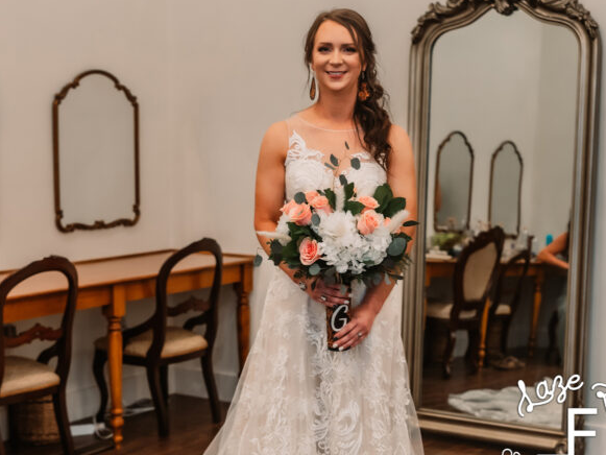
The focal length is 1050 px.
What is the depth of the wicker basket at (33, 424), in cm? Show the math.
Edge pixels: (7, 421), (56, 421)
True span ~ 24.6 cm
Apparent span = 56 - 7 = 49 px
Distance = focal length * true span / apparent span = 1050 * 24.6 / 49 = 527.1 cm
